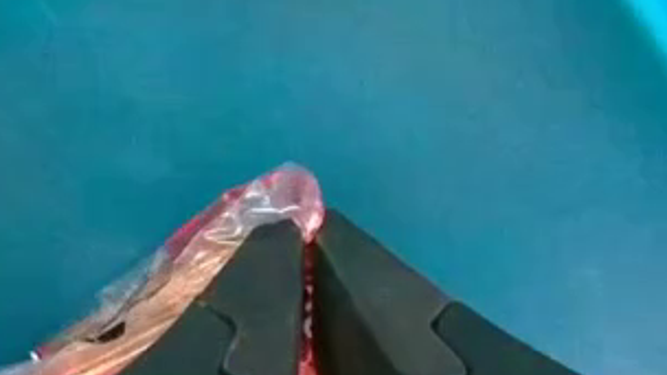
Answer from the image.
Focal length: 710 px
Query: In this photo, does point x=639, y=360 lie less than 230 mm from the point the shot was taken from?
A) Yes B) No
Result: A
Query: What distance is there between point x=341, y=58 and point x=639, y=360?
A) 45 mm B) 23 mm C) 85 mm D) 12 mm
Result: C
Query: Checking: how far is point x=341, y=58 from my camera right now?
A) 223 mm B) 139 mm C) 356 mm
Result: B
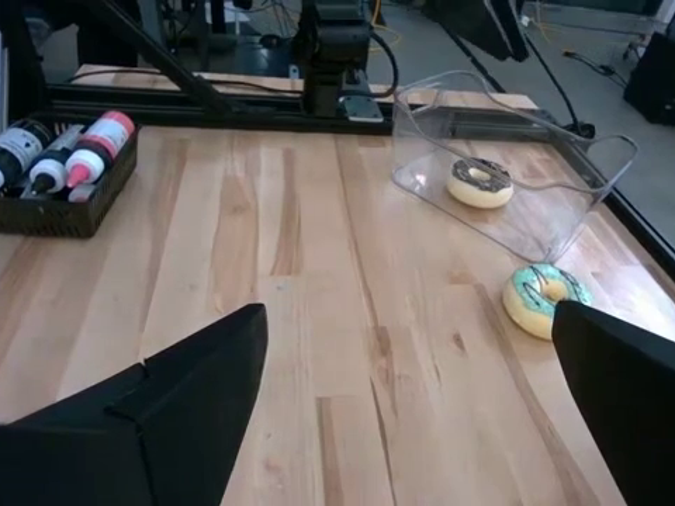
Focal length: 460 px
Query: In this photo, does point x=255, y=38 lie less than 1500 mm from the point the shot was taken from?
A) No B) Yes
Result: A
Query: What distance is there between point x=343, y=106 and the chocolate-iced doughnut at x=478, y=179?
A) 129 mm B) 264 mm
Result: B
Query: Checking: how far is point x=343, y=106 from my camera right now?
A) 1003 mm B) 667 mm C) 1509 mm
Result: B
